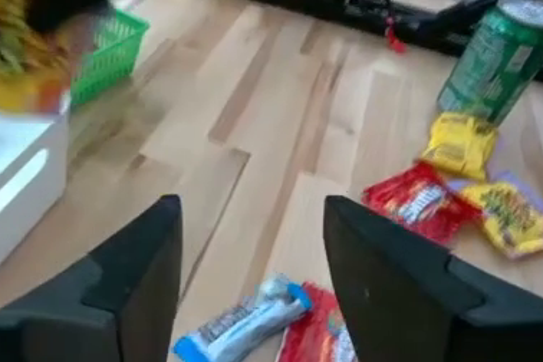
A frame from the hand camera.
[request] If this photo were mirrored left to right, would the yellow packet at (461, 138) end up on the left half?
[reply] yes
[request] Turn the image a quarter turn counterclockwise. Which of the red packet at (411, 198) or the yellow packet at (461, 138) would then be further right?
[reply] the red packet
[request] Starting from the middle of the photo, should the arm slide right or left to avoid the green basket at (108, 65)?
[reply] right
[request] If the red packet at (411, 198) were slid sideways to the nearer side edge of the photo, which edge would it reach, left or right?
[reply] right
